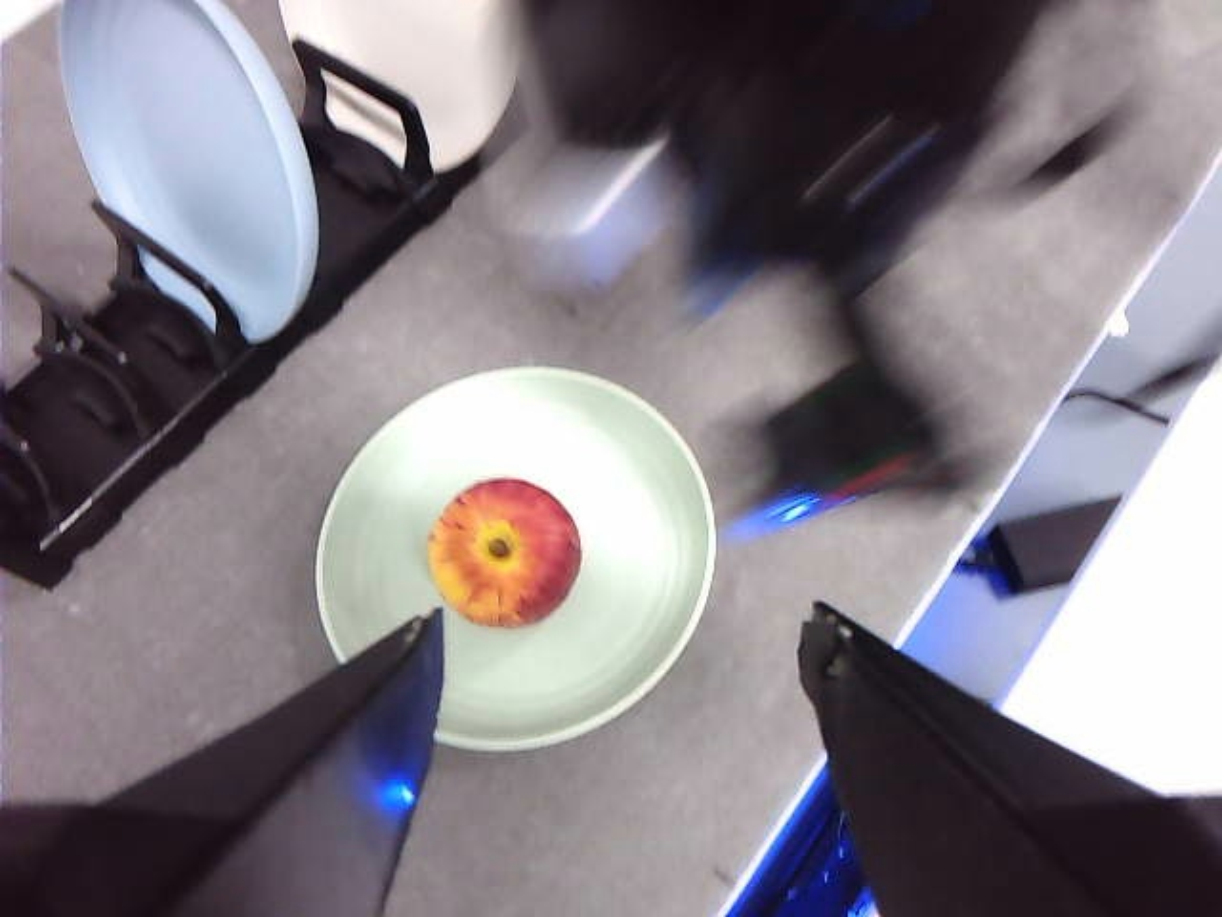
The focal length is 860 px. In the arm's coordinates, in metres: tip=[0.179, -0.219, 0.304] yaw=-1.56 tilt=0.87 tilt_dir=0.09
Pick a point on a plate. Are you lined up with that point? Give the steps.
Plate: pixel (531, 686)
Where the gripper would land if lowered straight down: (688, 837)
Error right in the picture ≈ -0.072 m
Error up in the picture ≈ 0.067 m
Picture right, in the arm's axes = (cos(yaw), sin(yaw)) = (cos(-1.56), sin(-1.56)) = (0.011, -1.000)
Picture up, in the arm's axes = (-sin(yaw), cos(yaw)) = (1.000, 0.011)
Move = error right * picture right + error up * picture up = -0.072 * (0.011, -1.000) + 0.067 * (1.000, 0.011) = (0.066, 0.073) m
New position = tip + move = (0.179, -0.219) + (0.066, 0.073) = (0.245, -0.146) m
Distance to move = sqrt(0.066^2 + 0.073^2) = 0.098 m
Lined up (within 0.02 m)? 0.098 >= 0.02, so no
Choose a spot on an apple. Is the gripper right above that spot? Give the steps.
Apple: pixel (503, 543)
Where the gripper would land if lowered straight down: (688, 837)
Error right in the picture ≈ -0.075 m
Error up in the picture ≈ 0.114 m
Picture right, in the arm's axes = (cos(yaw), sin(yaw)) = (cos(-1.56), sin(-1.56)) = (0.011, -1.000)
Picture up, in the arm's axes = (-sin(yaw), cos(yaw)) = (1.000, 0.011)
Move = error right * picture right + error up * picture up = -0.075 * (0.011, -1.000) + 0.114 * (1.000, 0.011) = (0.113, 0.076) m
New position = tip + move = (0.179, -0.219) + (0.113, 0.076) = (0.292, -0.143) m
Distance to move = sqrt(0.113^2 + 0.076^2) = 0.136 m
Lined up (within 0.02 m)? 0.136 >= 0.02, so no
